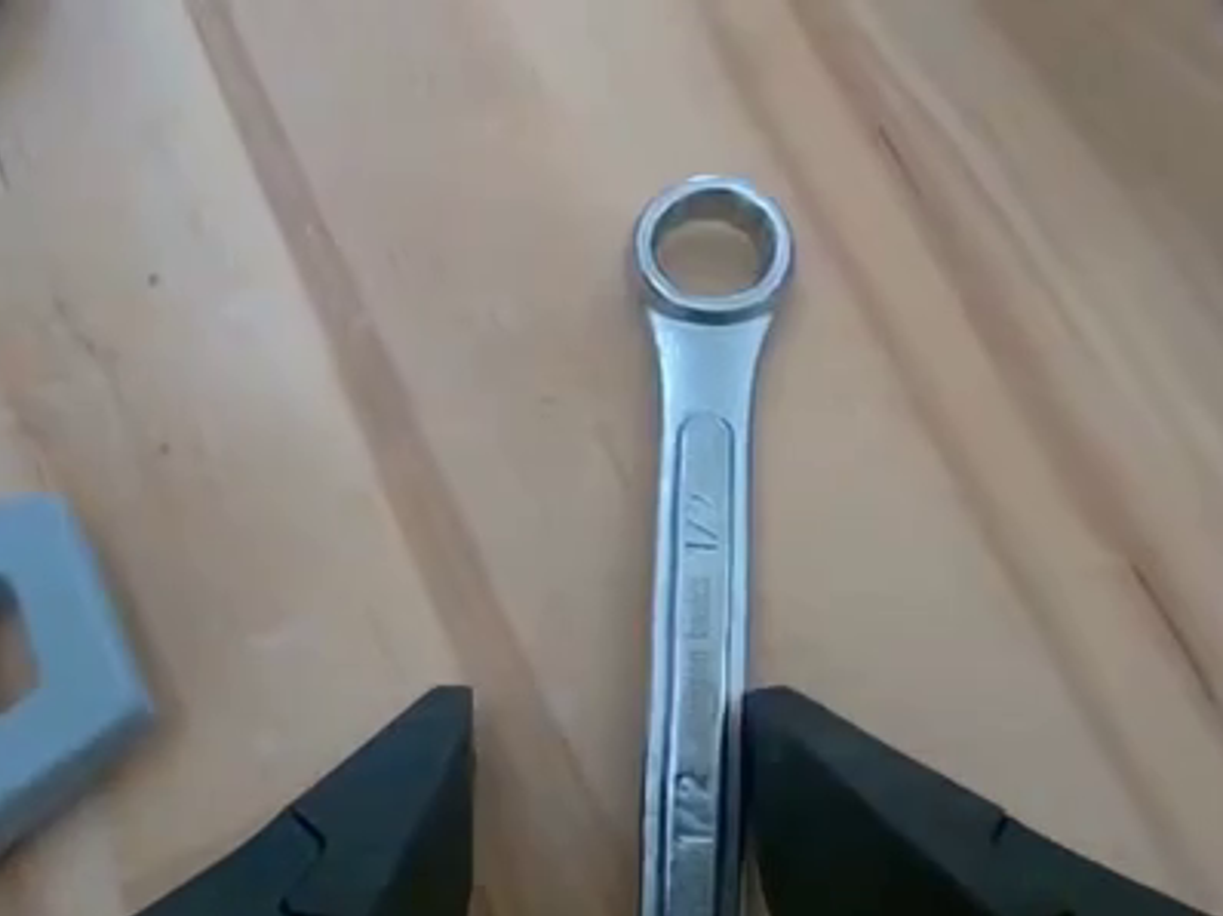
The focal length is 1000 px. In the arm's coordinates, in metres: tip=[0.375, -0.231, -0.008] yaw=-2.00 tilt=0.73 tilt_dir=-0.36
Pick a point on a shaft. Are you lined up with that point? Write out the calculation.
Shaft: at (705, 831)
Where the gripper would land if lowered vertically: (635, 736)
Offset right in the image ≈ 0.006 m
Offset up in the image ≈ -0.011 m
Image right, in the arm's axes = (cos(yaw), sin(yaw)) = (cos(-2.00), sin(-2.00)) = (-0.416, -0.909)
Image up, in the arm's axes = (-sin(yaw), cos(yaw)) = (0.909, -0.416)
Move = offset right · image right + offset up · image up = 0.006 · (-0.416, -0.909) + (-0.011) · (0.909, -0.416) = (-0.012, -0.001) m
Goal = tip + move = (0.375, -0.231) + (-0.012, -0.001) = (0.363, -0.232) m
Distance to move = √((-0.012)² + (-0.001)²) = 0.012 m
Lined up (within 0.02 m)? 0.012 < 0.02, so yes
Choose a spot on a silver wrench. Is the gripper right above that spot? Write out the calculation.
Silver wrench: at (696, 554)
Where the gripper would land if lowered vertically: (635, 736)
Offset right in the image ≈ 0.007 m
Offset up in the image ≈ 0.018 m
Image right, in the arm's axes = (cos(yaw), sin(yaw)) = (cos(-2.00), sin(-2.00)) = (-0.416, -0.909)
Image up, in the arm's axes = (-sin(yaw), cos(yaw)) = (0.909, -0.416)
Move = offset right · image right + offset up · image up = 0.007 · (-0.416, -0.909) + 0.018 · (0.909, -0.416) = (0.013, -0.014) m
Goal = tip + move = (0.375, -0.231) + (0.013, -0.014) = (0.388, -0.245) m
Distance to move = √(0.013² + (-0.014)²) = 0.019 m
Lined up (within 0.02 m)? 0.019 < 0.02, so yes
